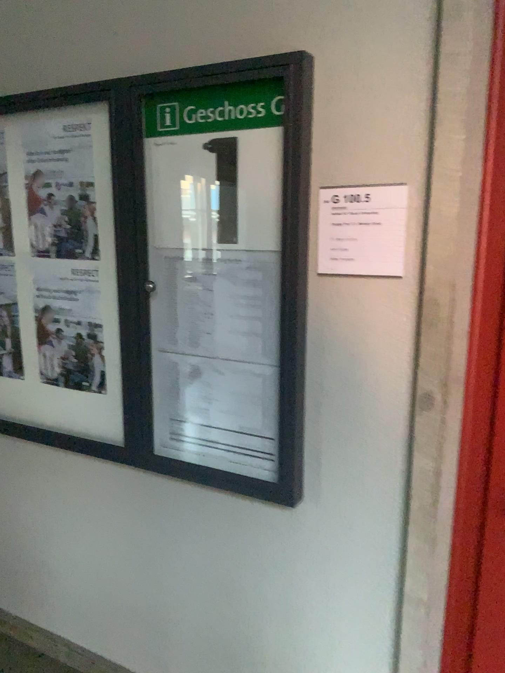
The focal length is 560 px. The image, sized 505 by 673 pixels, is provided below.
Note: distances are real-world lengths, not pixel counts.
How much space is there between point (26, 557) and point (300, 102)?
6.32 feet

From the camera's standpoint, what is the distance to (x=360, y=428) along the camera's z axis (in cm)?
142

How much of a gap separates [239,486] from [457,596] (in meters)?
0.62

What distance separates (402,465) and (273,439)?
349 millimetres

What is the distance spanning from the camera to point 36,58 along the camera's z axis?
173cm

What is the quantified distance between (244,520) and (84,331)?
782 millimetres

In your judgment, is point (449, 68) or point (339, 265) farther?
point (339, 265)

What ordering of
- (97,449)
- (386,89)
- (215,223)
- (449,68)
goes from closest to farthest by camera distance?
1. (449,68)
2. (386,89)
3. (215,223)
4. (97,449)

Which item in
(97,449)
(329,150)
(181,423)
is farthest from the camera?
(97,449)

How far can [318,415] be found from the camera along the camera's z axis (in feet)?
4.80

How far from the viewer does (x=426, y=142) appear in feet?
4.03

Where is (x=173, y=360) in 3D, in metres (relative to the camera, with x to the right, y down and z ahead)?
(-0.23, 0.09, 1.65)

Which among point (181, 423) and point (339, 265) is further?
point (181, 423)

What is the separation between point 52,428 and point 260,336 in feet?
2.99

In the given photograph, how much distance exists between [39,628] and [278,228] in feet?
6.05

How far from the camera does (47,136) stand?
1753 mm

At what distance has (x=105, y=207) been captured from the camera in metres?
1.69

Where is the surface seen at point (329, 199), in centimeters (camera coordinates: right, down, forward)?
(19, -31, 136)

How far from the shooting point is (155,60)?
1528mm

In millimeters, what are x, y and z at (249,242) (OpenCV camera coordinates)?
(-4, -230, 1477)

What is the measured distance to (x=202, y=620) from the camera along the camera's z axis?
1782mm

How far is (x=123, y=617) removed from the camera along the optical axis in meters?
1.95

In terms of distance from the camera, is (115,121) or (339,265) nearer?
(339,265)
